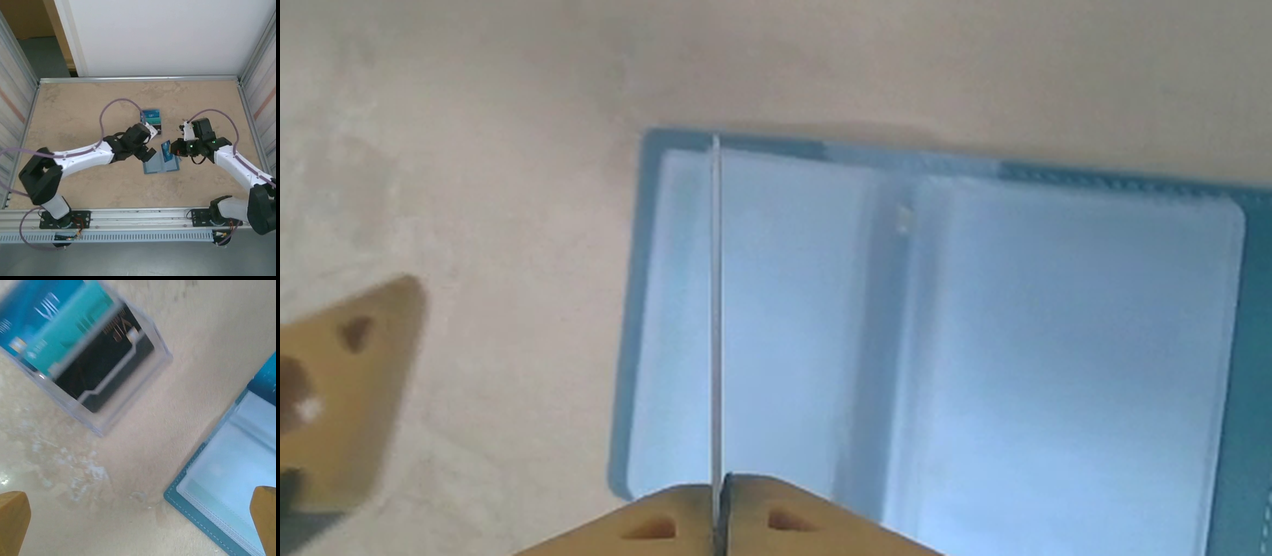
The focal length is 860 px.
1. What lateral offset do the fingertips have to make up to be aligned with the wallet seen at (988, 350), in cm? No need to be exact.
5 cm to the right to line up with the wallet seen at (988, 350).
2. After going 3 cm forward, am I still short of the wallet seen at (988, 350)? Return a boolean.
True
